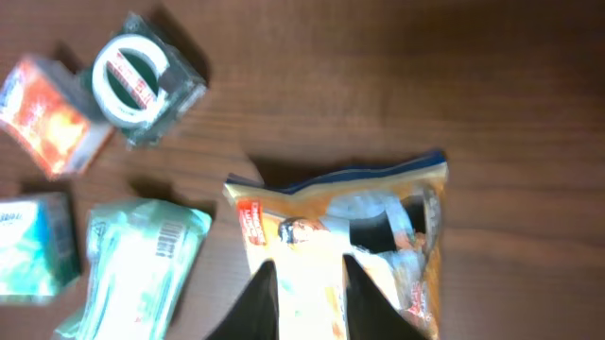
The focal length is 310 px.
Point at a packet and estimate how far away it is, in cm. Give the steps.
Location: (39, 254)
Opposite edges: (40, 195), (40, 303)
Span in the image = 303 − 195 = 108 px
Real span ≈ 8.1 cm
Depth = focal length × real span ÷ span in the image = 310 × 8.1 ÷ 108 = 23.2 cm
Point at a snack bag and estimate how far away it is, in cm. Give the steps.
Location: (362, 212)
Opposite edges: (246, 247), (438, 245)
Span in the image = √((438 − 246)² + (247 − 245)²) = 192 px
Real span ≈ 11.5 cm
Depth = focal length × real span ÷ span in the image = 310 × 11.5 ÷ 192 = 18.6 cm
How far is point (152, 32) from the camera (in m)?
0.195
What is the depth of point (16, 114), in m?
0.208
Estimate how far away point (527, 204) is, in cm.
18.3
